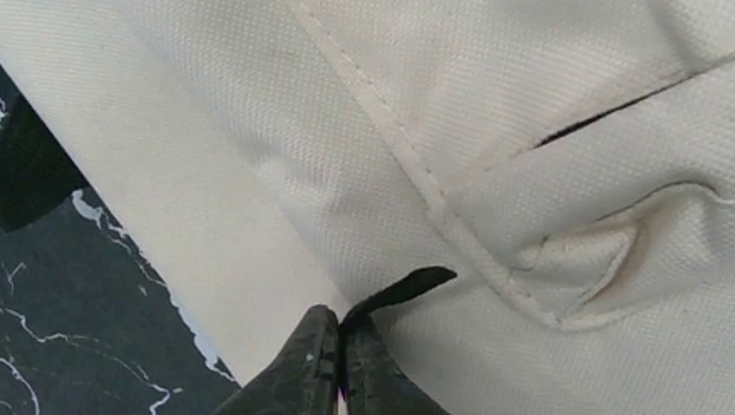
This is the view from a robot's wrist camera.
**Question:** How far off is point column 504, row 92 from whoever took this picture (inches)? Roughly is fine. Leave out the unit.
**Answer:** 5

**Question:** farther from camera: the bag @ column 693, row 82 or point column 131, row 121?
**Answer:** point column 131, row 121

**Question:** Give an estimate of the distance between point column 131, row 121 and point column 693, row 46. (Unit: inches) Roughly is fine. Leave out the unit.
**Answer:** 5

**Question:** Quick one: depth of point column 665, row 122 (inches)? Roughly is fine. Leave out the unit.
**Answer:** 4

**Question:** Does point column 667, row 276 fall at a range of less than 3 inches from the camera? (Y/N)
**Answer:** N

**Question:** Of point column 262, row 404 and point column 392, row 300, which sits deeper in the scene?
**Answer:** point column 392, row 300

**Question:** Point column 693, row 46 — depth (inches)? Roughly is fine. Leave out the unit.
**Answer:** 4

